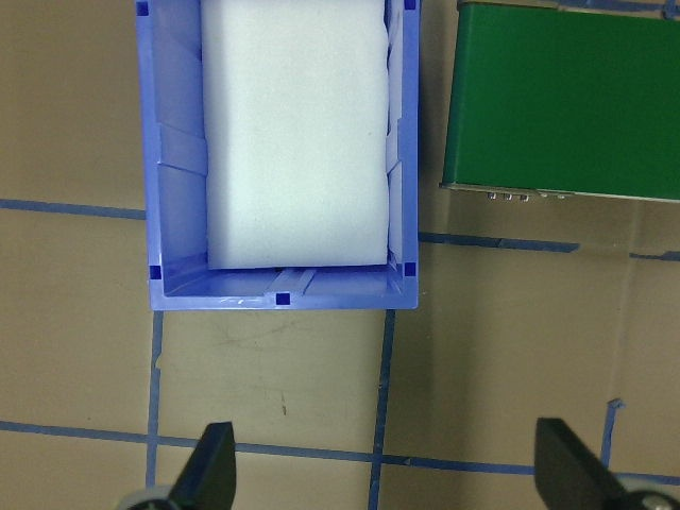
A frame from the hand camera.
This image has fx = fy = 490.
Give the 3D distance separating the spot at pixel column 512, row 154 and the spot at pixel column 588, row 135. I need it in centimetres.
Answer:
A string stretched from the spot at pixel column 512, row 154 to the spot at pixel column 588, row 135 would measure 7 cm.
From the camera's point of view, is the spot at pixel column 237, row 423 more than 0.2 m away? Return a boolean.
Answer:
True
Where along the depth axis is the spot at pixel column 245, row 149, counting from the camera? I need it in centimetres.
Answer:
Measured from the camera, the spot at pixel column 245, row 149 is 46 cm away.
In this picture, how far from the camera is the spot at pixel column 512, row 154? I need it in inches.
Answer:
From where the picture was taken, the spot at pixel column 512, row 154 is about 17 in away.
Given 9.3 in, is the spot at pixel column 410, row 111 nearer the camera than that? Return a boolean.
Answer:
False
